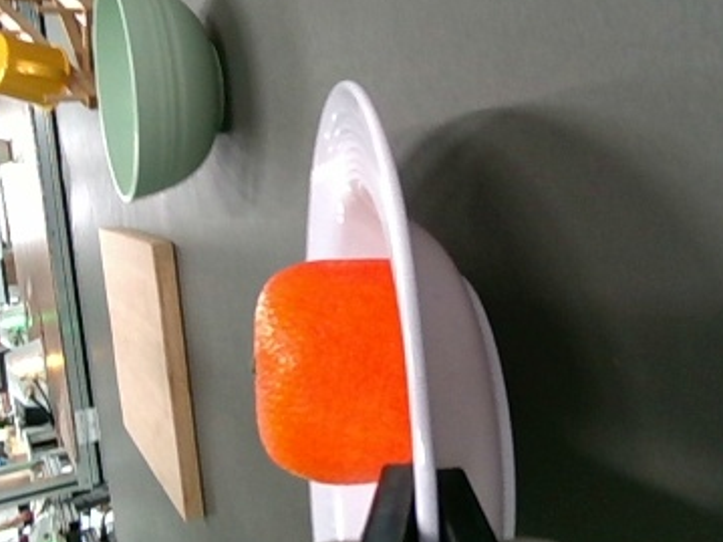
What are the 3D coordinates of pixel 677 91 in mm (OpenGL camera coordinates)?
(71, 40, -166)

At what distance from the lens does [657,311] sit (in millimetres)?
181

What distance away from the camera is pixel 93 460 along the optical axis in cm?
220.3

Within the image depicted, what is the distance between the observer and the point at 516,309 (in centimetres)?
23.3

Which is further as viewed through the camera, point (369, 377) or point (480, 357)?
point (369, 377)

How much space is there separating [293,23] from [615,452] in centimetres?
25.2

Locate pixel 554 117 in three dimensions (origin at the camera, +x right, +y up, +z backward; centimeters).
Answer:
(5.2, 4.2, -20.6)

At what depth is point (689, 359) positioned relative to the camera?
0.569ft

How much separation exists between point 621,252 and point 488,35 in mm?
81

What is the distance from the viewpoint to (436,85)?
258 millimetres

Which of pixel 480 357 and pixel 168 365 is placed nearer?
pixel 480 357

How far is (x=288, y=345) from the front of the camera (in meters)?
0.207

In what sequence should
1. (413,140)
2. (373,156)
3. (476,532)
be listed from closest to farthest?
(476,532) → (373,156) → (413,140)

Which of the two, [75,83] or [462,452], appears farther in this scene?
[75,83]

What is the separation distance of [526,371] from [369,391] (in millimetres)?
56

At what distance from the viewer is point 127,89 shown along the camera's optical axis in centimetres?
52.6

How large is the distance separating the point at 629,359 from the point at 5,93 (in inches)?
34.09

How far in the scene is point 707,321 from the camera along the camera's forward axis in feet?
0.548

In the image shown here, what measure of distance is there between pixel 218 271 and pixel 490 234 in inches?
13.23

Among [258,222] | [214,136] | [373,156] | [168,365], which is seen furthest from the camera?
[168,365]

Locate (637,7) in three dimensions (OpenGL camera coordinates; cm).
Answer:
(6.4, 6.2, -17.3)

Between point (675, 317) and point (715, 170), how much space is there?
0.037 m

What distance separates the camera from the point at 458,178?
254 millimetres
